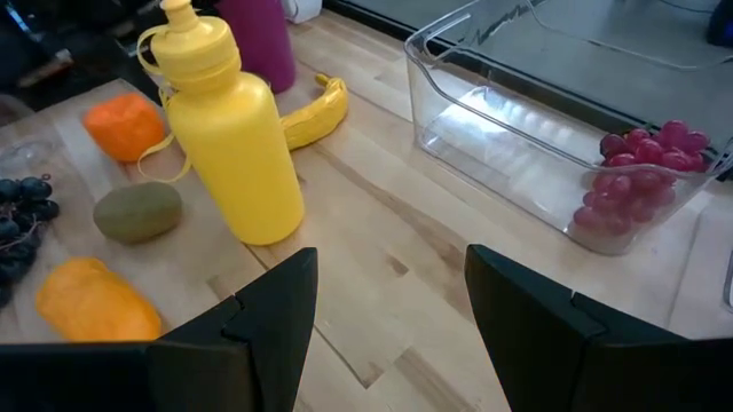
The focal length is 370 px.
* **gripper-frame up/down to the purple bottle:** Up: 0.105 m.
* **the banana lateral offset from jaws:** Left: 0.068 m.
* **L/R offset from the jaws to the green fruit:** Left: 0.207 m.
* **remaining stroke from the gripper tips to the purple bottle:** 0.365 m.
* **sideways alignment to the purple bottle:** Left: 0.136 m.
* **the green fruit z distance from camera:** 0.322 m.
